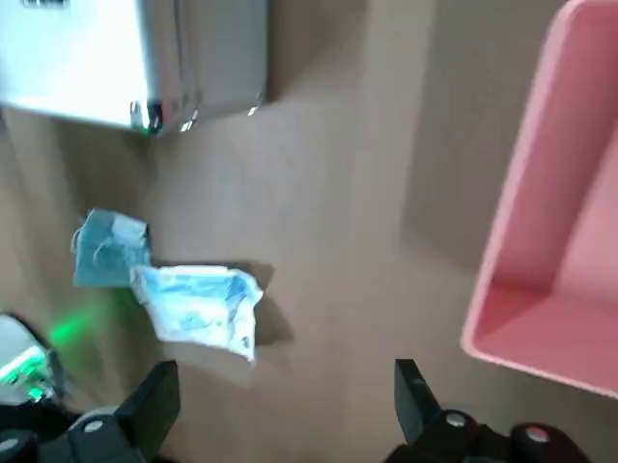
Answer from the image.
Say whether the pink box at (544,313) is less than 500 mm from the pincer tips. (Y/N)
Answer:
Y
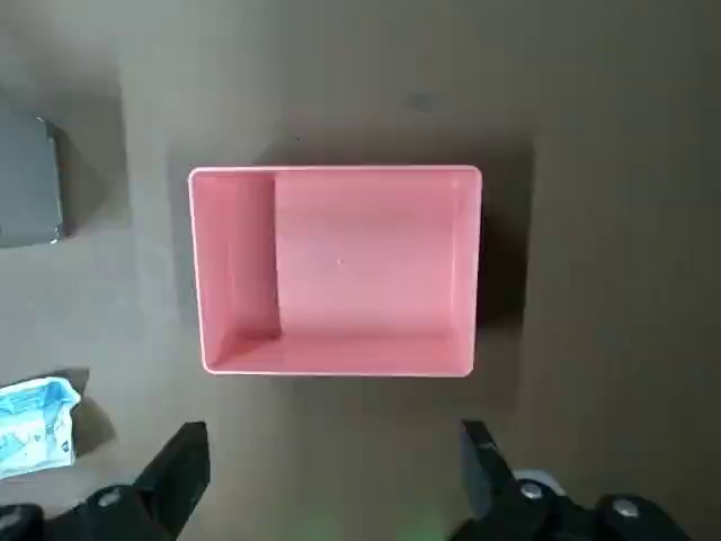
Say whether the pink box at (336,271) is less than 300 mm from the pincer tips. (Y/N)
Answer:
N
